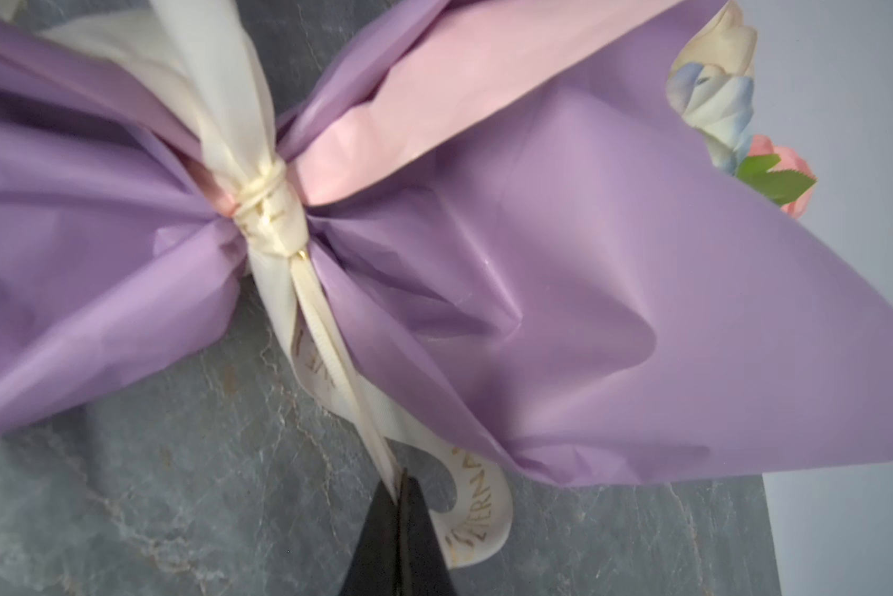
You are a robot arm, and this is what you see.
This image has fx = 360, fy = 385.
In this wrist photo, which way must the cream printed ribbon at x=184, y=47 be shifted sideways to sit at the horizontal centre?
right
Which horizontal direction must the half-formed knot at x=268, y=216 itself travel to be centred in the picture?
right
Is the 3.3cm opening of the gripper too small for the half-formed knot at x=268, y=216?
no
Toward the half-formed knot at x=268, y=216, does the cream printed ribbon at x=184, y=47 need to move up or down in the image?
down
